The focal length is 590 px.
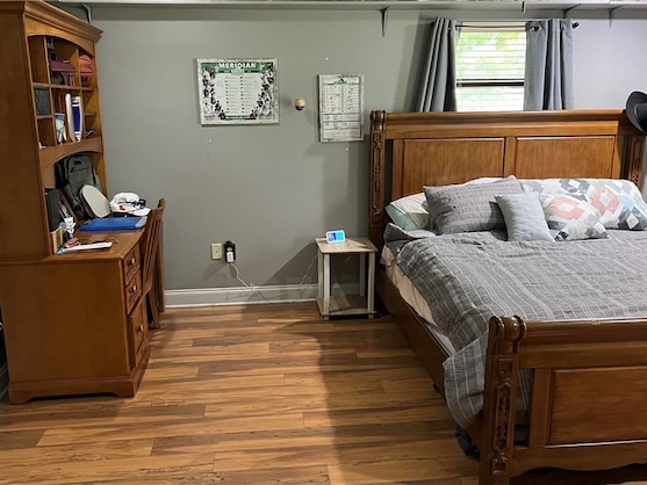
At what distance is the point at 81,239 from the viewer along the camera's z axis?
3.10 m

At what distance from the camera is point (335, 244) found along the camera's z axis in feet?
13.0

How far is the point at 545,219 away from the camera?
139 inches

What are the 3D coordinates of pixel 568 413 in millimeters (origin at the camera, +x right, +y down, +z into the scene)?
(851, 595, 2088)

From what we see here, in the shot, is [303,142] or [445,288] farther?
[303,142]

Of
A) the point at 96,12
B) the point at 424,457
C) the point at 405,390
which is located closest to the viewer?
the point at 424,457

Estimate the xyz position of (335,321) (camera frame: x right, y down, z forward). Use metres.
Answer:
(0.08, 0.53, 3.93)

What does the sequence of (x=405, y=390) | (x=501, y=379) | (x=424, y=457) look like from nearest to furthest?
(x=501, y=379) < (x=424, y=457) < (x=405, y=390)

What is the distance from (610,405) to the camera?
6.91 ft

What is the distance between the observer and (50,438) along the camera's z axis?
8.49ft

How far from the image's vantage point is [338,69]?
3973 mm

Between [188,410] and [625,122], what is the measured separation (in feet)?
11.4

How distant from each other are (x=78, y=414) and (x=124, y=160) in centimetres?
179

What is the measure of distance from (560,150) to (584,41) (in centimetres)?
76

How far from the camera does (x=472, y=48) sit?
4040 millimetres

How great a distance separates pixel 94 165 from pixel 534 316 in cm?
288

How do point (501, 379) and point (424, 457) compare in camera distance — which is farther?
point (424, 457)

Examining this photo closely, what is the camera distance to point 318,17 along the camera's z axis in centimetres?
390

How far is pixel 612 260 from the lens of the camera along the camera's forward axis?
3.05 meters

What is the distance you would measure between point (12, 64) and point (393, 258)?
2.29 m

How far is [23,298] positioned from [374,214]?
226 cm

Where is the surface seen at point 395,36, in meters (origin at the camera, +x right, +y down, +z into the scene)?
(0.48, -1.37, 3.96)

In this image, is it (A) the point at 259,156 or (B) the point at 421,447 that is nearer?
(B) the point at 421,447
